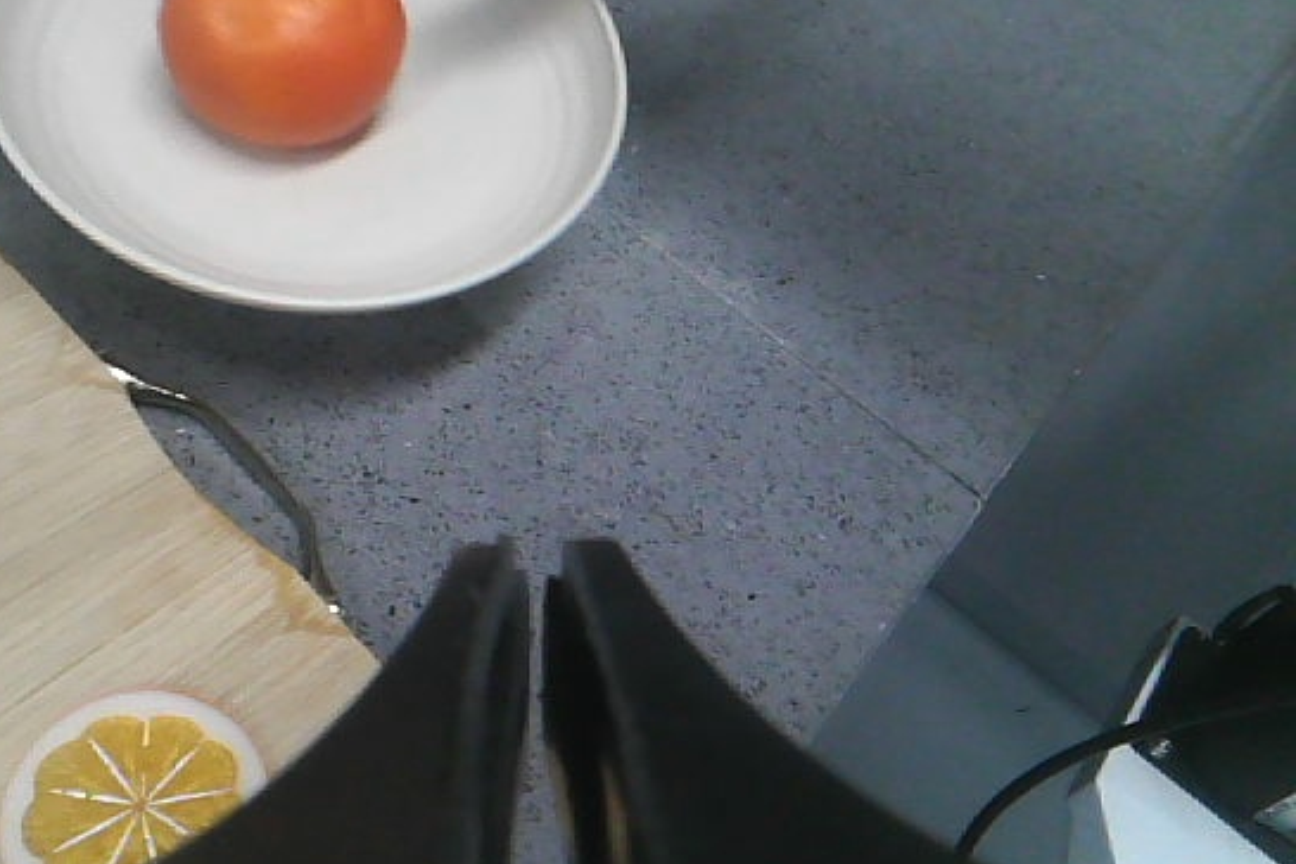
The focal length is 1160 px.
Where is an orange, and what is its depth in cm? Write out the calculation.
Position in the image: (281, 24)
Opposite edges: (160, 29), (404, 29)
Size in pixels = 404 - 160 = 244 px
Real size ~ 7.3 cm
Depth = focal length * real size / size in pixels = 1160 * 7.3 / 244 = 34.7 cm
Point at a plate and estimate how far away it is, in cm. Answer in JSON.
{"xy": [492, 143], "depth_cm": 39.9}
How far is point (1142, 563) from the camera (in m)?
1.153
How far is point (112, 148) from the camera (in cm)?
36.0
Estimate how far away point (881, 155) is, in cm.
55.3
